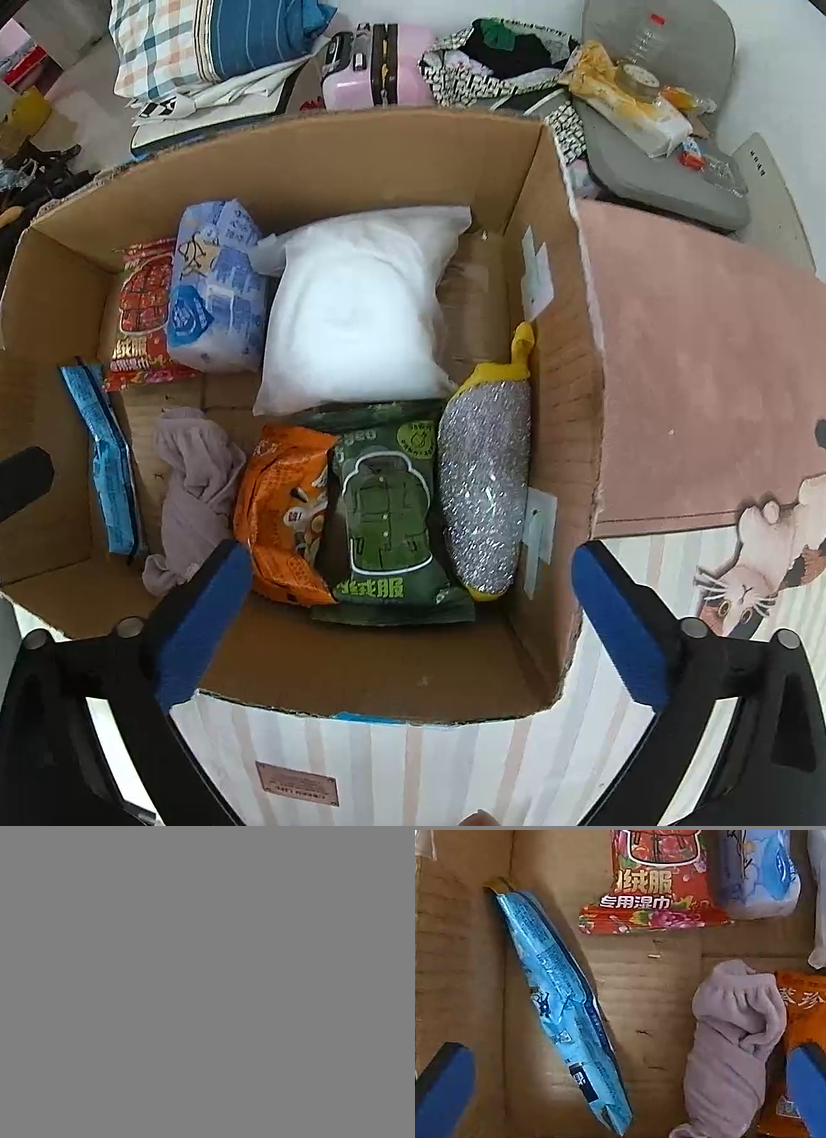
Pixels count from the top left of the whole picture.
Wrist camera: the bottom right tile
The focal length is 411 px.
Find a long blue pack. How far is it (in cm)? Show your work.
Pixel: (559, 1001)
Opposite edges: (540, 1022), (596, 1000)
Size in pixels = sqrt((596 - 540)**2 + (1022 - 1000)**2) = 60 px
True size ~ 3.6 cm
Distance = focal length * true size / size in pixels = 411 * 3.6 / 60 = 24.7 cm
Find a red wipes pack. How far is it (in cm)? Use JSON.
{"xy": [657, 839], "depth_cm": 21.8}
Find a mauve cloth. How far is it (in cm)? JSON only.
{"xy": [732, 1055], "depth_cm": 21.2}
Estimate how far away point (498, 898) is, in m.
0.212
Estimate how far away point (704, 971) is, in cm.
25.3
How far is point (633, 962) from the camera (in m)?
0.251
